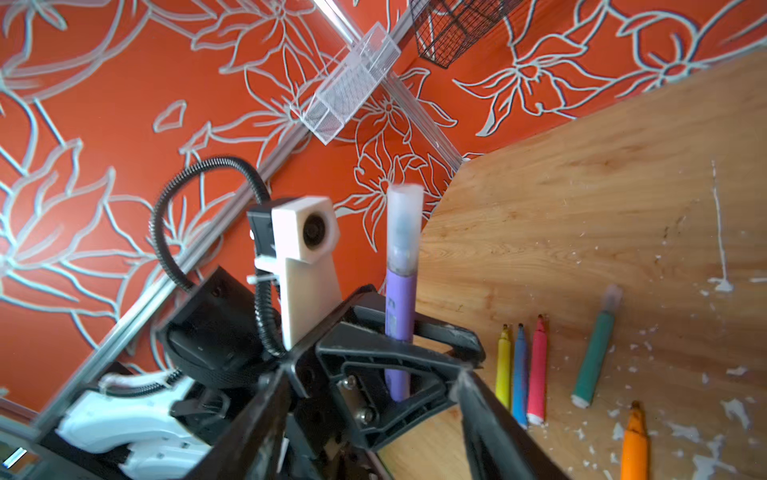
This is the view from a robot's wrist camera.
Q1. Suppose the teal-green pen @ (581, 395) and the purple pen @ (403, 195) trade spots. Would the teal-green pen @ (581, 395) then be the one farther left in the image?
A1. Yes

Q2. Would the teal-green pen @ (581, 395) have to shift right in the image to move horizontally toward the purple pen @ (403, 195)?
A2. No

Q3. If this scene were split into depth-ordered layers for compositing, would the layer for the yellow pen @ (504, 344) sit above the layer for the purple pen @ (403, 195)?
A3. No

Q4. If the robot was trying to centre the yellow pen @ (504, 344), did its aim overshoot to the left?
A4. Yes

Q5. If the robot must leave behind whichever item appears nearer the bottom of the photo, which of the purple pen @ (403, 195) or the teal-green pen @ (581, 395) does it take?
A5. The purple pen

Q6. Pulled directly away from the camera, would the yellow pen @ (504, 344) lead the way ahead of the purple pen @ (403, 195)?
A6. Yes

